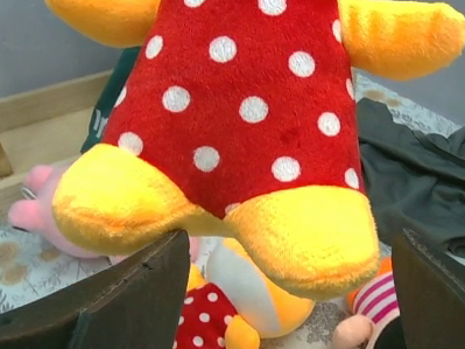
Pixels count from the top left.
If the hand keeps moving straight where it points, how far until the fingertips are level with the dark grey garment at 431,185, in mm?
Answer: 279 millimetres
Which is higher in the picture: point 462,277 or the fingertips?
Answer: the fingertips
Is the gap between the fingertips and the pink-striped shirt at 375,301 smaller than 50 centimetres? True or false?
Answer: true
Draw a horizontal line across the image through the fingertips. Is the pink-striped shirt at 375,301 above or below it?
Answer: below
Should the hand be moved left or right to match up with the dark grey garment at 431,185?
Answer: right
